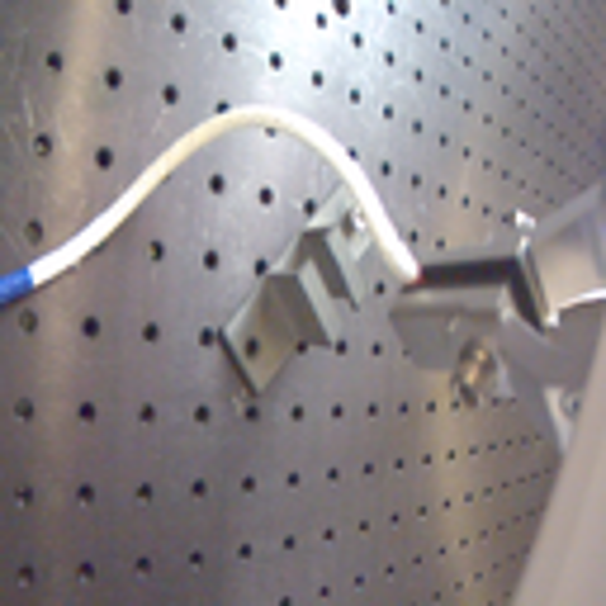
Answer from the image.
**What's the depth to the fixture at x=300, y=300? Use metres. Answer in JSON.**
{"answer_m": 0.212}

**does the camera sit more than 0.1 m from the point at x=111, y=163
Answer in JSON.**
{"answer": true}

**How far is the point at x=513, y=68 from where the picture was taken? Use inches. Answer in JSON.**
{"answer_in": 13.8}

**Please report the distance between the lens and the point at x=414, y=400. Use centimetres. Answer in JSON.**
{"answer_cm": 28.8}

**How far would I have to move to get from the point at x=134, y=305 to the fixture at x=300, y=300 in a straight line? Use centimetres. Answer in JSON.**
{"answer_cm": 6.9}

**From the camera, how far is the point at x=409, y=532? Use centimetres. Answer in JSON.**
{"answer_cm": 29.1}

